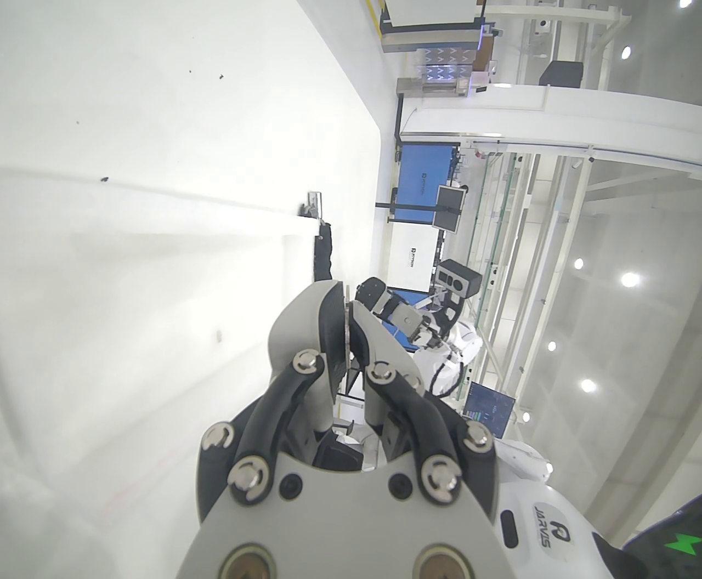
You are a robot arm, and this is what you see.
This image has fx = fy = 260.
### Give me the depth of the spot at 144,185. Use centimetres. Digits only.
15.6

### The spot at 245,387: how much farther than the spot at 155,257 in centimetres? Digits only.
12.2

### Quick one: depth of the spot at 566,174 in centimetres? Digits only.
397.8

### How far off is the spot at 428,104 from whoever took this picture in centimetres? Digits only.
377.4

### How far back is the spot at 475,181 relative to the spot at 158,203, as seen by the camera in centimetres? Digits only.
478.9

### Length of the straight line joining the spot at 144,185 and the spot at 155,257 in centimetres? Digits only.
4.5

